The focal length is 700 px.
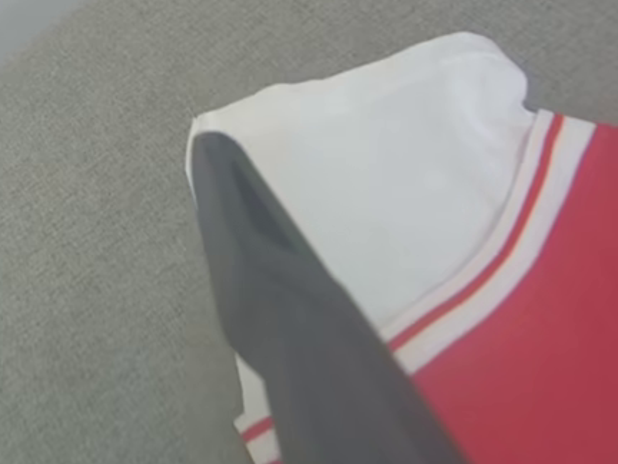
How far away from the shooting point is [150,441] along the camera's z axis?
0.860 feet

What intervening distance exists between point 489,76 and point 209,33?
122 mm

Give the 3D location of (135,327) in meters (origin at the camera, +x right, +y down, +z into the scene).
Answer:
(-0.066, 0.038, 0.277)

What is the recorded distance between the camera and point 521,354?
269 mm

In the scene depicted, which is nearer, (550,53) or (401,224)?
(401,224)

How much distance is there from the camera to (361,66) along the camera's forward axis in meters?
0.31

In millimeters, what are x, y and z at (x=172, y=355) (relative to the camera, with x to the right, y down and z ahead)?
(-51, 47, 272)

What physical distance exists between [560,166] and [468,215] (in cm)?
3.9

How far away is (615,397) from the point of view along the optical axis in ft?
0.87

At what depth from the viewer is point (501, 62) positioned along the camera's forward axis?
11.90 inches

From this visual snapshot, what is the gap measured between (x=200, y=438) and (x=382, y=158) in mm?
123

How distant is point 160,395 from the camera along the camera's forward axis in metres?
0.27

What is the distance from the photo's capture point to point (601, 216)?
0.28 metres

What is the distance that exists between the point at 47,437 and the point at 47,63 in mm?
181

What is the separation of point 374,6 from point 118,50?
12.1cm

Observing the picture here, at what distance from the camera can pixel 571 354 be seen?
0.27 metres

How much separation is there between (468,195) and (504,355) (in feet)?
0.18

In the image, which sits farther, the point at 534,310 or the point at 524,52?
the point at 524,52

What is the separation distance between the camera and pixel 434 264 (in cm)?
27.6

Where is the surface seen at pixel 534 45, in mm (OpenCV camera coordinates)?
(89, -77, 311)
